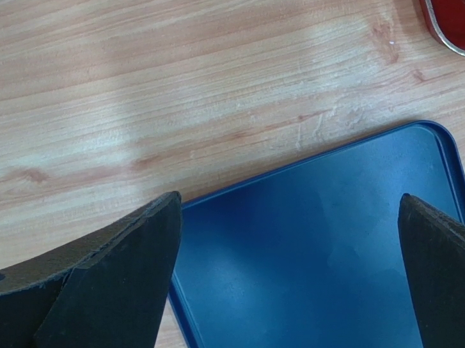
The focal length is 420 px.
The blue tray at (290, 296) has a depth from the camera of ten inches.
